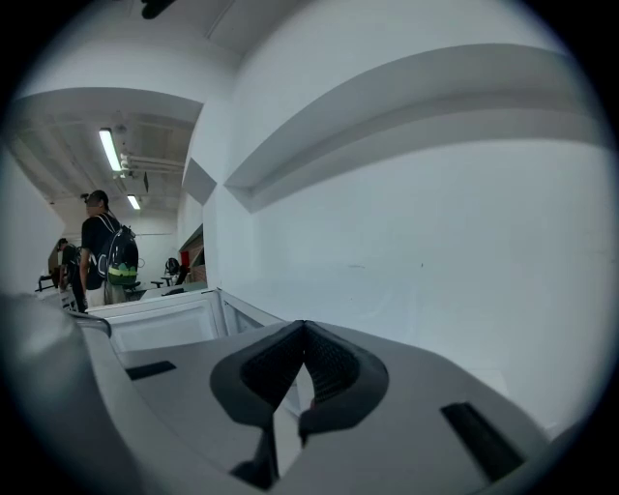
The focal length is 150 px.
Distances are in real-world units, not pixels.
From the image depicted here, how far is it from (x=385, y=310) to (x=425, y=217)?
26.4 cm

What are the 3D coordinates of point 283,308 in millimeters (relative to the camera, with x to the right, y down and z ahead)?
(-109, 281, 638)

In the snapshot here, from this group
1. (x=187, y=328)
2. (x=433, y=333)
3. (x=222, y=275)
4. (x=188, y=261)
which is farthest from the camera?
(x=188, y=261)

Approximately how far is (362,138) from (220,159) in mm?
733

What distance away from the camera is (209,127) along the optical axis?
60.1 centimetres

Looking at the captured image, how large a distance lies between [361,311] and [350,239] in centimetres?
22.1

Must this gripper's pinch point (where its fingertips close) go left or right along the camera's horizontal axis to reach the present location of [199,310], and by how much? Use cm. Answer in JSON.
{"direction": "left", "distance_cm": 28.6}

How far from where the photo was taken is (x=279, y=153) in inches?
19.65

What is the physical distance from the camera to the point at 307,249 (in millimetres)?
529

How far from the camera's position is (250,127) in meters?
0.481

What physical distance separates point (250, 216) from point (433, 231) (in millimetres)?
823

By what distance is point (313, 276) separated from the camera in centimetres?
51.4

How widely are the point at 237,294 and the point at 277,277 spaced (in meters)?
0.261

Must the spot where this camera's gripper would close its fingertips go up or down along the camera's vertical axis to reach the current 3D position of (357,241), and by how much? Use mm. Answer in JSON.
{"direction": "up", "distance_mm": 73}

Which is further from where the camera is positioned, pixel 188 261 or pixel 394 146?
pixel 188 261

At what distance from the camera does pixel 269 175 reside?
26.01 inches

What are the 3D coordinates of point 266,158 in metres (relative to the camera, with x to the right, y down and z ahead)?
(-0.165, -0.361, 0.519)

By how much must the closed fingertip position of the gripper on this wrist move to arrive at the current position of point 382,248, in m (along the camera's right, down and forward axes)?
(0.205, -0.051, 0.253)

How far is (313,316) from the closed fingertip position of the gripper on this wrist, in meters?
0.466

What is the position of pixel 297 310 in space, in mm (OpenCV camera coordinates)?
(-43, 263, 580)

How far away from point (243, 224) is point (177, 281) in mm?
2855

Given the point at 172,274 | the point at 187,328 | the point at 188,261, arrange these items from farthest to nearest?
the point at 188,261 → the point at 172,274 → the point at 187,328

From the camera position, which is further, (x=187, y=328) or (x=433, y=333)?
(x=187, y=328)

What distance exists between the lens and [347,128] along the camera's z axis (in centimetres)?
38.4

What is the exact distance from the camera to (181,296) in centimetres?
29.3

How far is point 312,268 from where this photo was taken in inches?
20.31
